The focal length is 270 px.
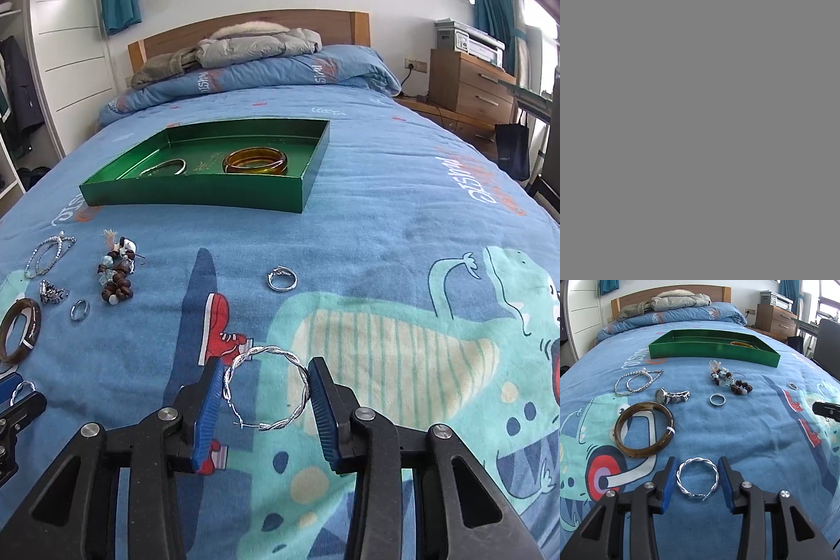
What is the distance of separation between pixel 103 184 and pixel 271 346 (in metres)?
0.283

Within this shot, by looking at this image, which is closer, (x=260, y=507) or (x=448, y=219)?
(x=260, y=507)

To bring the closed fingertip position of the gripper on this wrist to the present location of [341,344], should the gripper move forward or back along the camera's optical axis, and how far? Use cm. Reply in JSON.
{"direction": "forward", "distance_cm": 1.9}

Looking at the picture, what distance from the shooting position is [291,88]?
0.887 meters

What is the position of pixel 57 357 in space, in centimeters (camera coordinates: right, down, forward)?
(-17.4, 5.9, 14.7)

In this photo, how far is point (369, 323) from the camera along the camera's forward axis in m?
0.152

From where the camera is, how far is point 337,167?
11.57 inches

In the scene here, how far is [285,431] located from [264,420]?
0.013 metres

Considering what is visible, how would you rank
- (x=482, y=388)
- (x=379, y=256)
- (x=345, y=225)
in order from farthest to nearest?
(x=345, y=225) → (x=379, y=256) → (x=482, y=388)

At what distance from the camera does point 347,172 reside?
283mm

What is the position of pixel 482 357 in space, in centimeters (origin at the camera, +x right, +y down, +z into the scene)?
(12.8, 4.6, 12.6)

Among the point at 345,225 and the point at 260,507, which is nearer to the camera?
the point at 260,507

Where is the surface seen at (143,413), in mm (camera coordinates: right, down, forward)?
(-77, 75, 122)

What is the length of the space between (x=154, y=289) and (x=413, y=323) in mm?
177

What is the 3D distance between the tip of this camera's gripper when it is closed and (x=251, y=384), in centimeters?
1.7

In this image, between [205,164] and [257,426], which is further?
[205,164]

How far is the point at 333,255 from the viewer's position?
19.0cm

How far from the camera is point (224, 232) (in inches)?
8.41

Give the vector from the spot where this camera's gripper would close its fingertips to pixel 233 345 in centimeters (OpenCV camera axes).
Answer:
(-2.2, -0.5, 2.2)

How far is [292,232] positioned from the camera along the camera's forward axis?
208mm

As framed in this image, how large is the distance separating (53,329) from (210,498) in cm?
19.0

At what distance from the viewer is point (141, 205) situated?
0.859ft

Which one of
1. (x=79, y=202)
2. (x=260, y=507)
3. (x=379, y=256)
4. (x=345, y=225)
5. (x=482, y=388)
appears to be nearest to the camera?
(x=260, y=507)

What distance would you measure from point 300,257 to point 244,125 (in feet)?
1.016

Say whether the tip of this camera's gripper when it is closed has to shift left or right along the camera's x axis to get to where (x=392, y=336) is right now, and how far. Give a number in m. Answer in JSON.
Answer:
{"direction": "right", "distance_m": 0.072}

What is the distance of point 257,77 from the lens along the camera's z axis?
38.23 inches

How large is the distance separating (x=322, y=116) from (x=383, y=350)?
54.8cm
